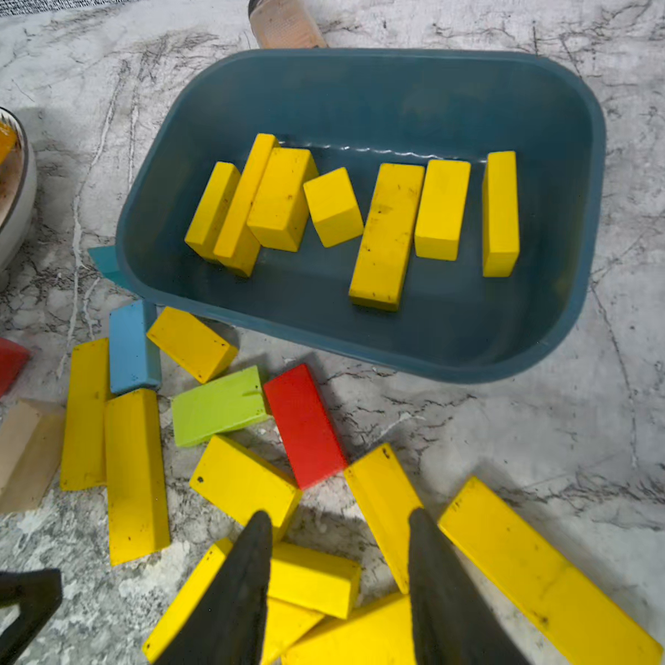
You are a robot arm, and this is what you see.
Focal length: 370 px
### Seen from the camera, is the motion right or left when the hand shifts sideways from where the red block seen at (299, 412) is to where the long yellow bar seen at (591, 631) is?
Right

### If the wrist rolled 180 degrees so the camera is upside down, would the long yellow bar show up to the right or left of the lime-green block seen at (221, 407)?
Left

### If this photo were printed as a transparency, would the lime-green block seen at (221, 407) appear on the right or left when viewed face-down?
Right

### If this photo were flipped upside down, would the lime-green block seen at (221, 407) appear below the long yellow bar?
Yes

